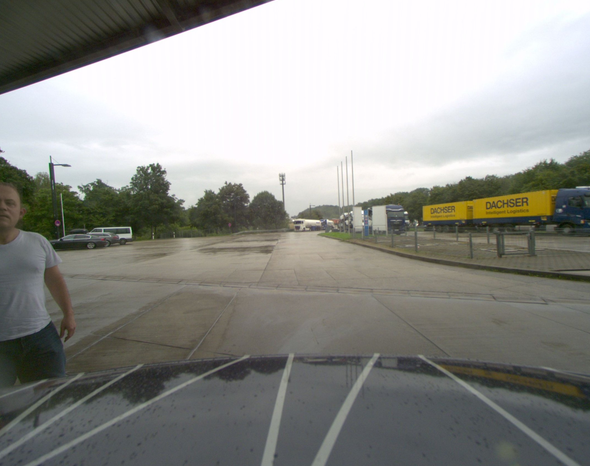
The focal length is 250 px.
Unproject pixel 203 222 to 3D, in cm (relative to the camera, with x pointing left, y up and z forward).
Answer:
(2016, 226, 5507)

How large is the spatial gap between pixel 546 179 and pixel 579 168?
369 centimetres

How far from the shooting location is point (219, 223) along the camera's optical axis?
5553cm

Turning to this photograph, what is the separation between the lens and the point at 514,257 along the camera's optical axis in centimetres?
885

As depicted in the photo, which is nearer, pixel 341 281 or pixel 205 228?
pixel 341 281

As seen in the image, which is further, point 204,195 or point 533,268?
point 204,195

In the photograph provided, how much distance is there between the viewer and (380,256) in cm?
1242

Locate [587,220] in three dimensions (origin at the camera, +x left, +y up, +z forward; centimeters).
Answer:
(-2250, 96, 1974)

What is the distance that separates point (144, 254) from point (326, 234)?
956 inches

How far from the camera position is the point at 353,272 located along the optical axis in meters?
8.80

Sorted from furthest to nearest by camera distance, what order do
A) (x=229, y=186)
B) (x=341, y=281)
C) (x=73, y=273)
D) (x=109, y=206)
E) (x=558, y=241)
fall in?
(x=229, y=186) > (x=109, y=206) > (x=73, y=273) > (x=558, y=241) > (x=341, y=281)

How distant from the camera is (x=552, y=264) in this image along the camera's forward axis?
8.04 meters

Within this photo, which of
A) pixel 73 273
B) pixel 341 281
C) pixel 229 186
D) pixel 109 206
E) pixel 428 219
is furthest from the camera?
pixel 229 186

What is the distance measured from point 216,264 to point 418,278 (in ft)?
26.4

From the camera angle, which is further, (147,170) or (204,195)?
(204,195)

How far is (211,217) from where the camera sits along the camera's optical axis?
5356cm

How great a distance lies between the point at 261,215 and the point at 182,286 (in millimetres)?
56717

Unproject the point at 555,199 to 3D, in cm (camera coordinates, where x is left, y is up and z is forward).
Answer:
(-2231, 287, 2190)

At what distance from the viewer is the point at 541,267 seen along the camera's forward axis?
25.3ft

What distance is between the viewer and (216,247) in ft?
67.2

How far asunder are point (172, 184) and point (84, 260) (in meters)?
34.7

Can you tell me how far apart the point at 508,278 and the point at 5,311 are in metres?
9.55

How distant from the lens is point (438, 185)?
58761 millimetres
